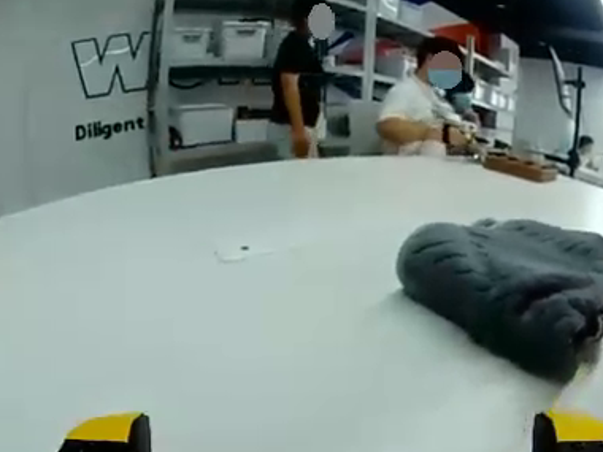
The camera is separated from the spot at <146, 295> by 11.0 in.
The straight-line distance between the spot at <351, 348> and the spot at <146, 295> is 7.4 in.
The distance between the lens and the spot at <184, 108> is 80.1 in.
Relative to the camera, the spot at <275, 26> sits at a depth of 98.9 in.
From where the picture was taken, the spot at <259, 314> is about 10.0 in away.
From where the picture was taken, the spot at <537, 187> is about 36.3 in away.
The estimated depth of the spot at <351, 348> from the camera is 8.4 in.
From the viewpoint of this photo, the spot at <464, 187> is 30.1 in away.
